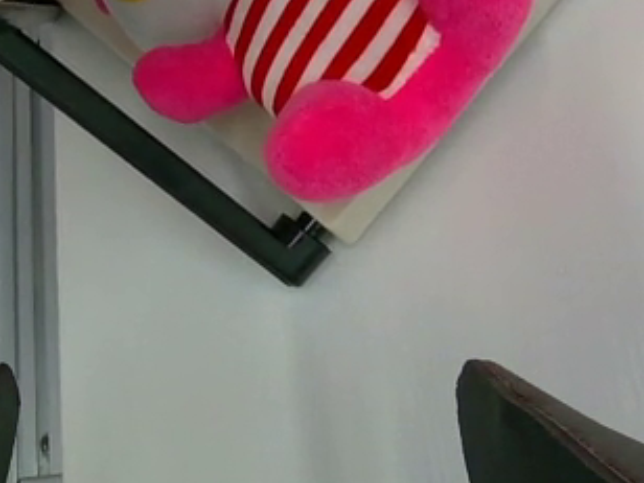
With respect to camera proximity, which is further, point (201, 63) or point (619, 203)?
point (619, 203)

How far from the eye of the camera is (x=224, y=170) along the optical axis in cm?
34.0

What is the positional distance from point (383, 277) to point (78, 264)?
0.518ft

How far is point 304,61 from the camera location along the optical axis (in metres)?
0.272

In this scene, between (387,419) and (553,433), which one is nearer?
(553,433)

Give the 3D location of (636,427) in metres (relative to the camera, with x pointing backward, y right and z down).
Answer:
(-0.294, 0.109, 0.065)

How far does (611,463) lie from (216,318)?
0.909 feet

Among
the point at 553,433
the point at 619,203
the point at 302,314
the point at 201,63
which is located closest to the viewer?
the point at 553,433

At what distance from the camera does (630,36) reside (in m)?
0.328

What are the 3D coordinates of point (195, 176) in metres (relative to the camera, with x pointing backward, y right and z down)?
(-0.319, -0.050, -0.025)

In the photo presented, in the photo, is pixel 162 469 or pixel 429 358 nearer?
pixel 429 358

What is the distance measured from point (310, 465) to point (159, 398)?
0.257ft

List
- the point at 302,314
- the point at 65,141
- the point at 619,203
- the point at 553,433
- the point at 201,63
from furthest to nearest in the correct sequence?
the point at 65,141
the point at 302,314
the point at 619,203
the point at 201,63
the point at 553,433

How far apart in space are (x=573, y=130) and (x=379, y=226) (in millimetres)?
83

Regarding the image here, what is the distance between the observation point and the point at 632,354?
0.300 meters

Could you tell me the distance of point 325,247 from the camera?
13.45 inches

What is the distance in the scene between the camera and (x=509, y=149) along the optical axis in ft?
1.096

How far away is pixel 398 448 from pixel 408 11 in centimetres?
16.2

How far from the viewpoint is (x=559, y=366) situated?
30.7cm

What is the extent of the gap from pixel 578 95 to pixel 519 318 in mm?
90

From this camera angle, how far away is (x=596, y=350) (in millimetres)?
304

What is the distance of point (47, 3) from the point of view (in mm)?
418

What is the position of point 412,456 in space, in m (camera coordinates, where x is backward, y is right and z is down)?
(-0.318, 0.035, 0.083)
